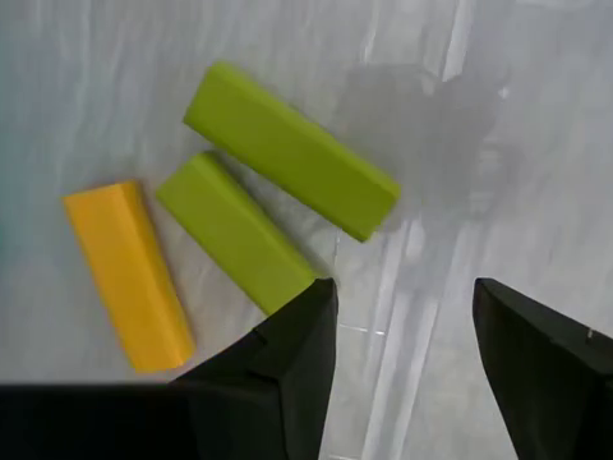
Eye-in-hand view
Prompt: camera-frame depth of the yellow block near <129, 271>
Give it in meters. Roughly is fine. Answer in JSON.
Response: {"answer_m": 0.16}

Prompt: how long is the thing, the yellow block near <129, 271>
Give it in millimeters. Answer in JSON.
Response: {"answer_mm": 79}

